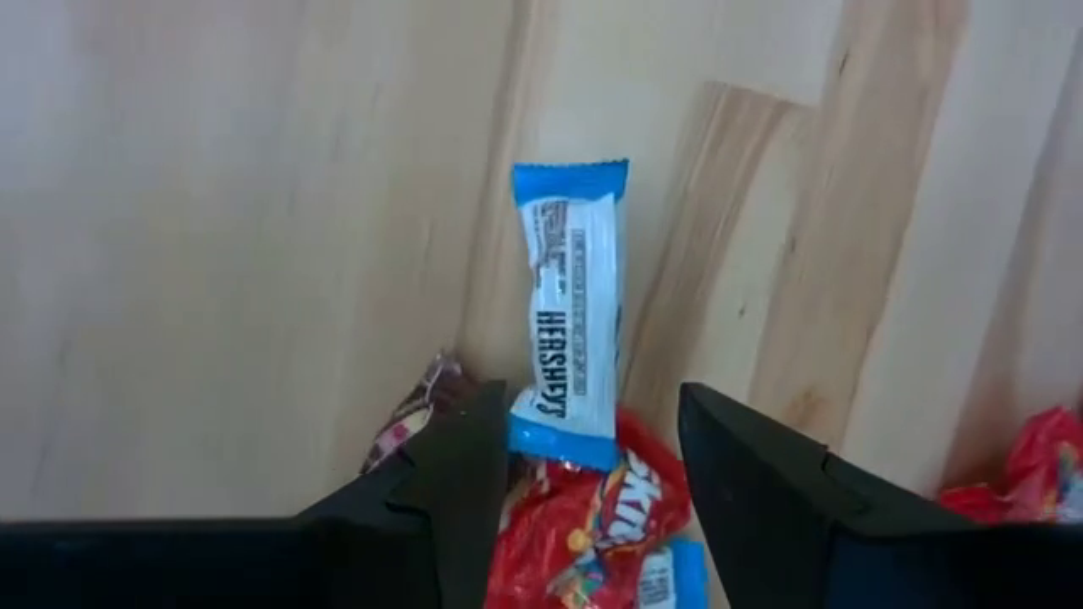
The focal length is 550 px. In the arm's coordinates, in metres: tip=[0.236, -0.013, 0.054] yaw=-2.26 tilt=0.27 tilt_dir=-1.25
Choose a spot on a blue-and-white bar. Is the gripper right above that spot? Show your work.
Blue-and-white bar: at (567, 313)
Spot straight below the gripper: (558, 358)
Gap right in the image: about 0.003 m
Gap up in the image: about 0.013 m
Image right, in the arm's axes = (cos(yaw), sin(yaw)) = (cos(-2.26), sin(-2.26)) = (-0.636, -0.772)
Image up, in the arm's axes = (-sin(yaw), cos(yaw)) = (0.772, -0.636)
Move = gap right * image right + gap up * image up = 0.003 * (-0.636, -0.772) + 0.013 * (0.772, -0.636) = (0.008, -0.011) m
Goal = tip + move = (0.236, -0.013) + (0.008, -0.011) = (0.244, -0.024) m
Length of the move = sqrt(0.008^2 + (-0.011)^2) = 0.014 m
Lined up (within 0.02 m)? 0.014 < 0.02, so yes
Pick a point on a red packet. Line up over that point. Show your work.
Red packet: at (582, 533)
Spot straight below the gripper: (558, 358)
Gap right in the image: about 0.007 m
Gap up in the image: about -0.050 m
Image right, in the arm's axes = (cos(yaw), sin(yaw)) = (cos(-2.26), sin(-2.26)) = (-0.636, -0.772)
Image up, in the arm's axes = (-sin(yaw), cos(yaw)) = (0.772, -0.636)
Move = gap right * image right + gap up * image up = 0.007 * (-0.636, -0.772) + (-0.050) * (0.772, -0.636) = (-0.043, 0.026) m
Goal = tip + move = (0.236, -0.013) + (-0.043, 0.026) = (0.193, 0.013) m
Length of the move = sqrt((-0.043)^2 + 0.026^2) = 0.050 m
Lined up before the move (within 0.02 m)? 0.050 >= 0.02, so no
